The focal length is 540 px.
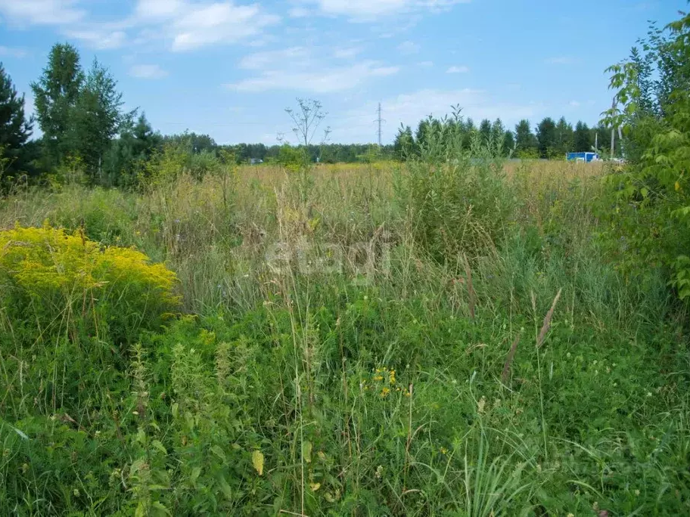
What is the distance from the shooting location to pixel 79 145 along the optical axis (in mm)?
25834

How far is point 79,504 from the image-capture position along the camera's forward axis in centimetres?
222

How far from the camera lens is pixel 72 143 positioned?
25716 millimetres

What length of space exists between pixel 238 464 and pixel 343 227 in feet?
12.8

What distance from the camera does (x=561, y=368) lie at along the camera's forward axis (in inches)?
123

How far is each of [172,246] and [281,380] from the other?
135 inches

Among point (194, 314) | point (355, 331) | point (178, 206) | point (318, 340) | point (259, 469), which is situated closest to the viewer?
point (259, 469)

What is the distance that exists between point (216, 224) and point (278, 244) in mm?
2785

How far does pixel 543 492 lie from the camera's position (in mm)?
2090

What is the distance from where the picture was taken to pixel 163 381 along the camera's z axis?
9.99 ft

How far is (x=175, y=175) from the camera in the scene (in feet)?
42.8

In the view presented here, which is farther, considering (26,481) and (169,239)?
(169,239)

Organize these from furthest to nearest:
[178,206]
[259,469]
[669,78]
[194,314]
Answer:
[178,206] → [669,78] → [194,314] → [259,469]

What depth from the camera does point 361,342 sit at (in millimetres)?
3450

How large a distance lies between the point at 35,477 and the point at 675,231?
388 centimetres

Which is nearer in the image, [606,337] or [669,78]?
[606,337]

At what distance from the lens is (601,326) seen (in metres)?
3.77

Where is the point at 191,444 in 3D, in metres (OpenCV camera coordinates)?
(-0.61, 0.73, 2.13)

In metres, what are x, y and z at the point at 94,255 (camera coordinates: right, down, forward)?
(-1.71, -0.02, 3.65)

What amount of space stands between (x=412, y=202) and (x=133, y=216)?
4202 mm

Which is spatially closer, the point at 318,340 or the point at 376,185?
the point at 318,340

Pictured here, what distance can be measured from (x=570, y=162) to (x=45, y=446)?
11.8 metres

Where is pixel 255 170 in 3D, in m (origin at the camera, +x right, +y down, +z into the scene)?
(-2.06, -2.02, 12.36)
